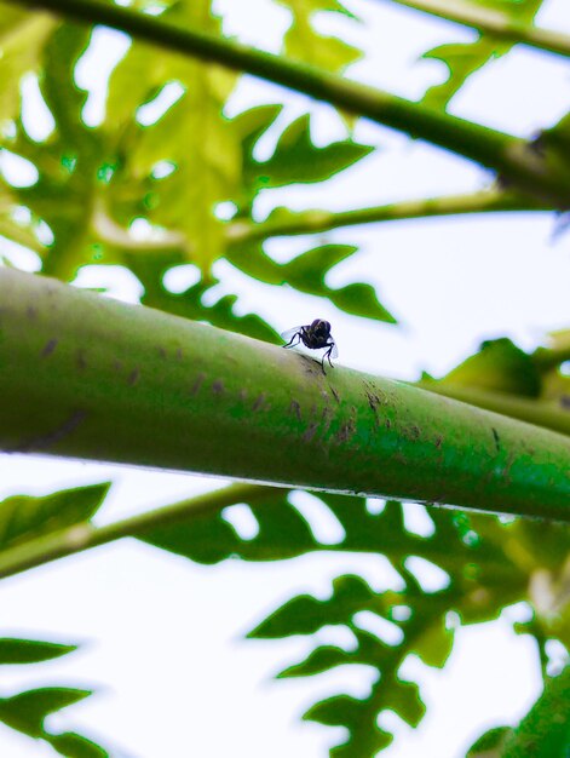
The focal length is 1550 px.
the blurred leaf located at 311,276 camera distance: 818 mm
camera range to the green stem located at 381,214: 825 mm
